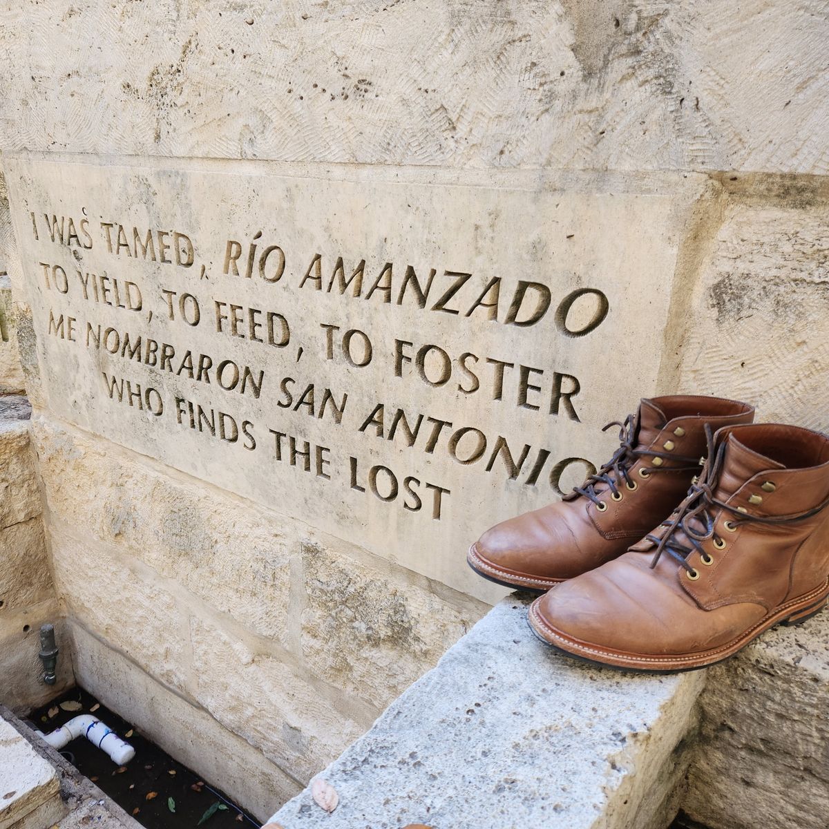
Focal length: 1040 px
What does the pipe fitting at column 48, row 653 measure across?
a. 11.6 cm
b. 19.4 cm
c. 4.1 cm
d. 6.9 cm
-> c
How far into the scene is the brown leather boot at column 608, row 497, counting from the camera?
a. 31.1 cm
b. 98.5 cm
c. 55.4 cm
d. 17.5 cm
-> b
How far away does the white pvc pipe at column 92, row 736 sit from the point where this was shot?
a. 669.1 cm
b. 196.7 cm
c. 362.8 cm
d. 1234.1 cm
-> b
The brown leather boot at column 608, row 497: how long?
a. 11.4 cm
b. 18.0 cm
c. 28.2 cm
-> c
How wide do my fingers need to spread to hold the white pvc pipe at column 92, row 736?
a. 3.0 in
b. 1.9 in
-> b
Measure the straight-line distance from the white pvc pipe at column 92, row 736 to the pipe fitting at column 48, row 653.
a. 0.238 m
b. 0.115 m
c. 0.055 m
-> a
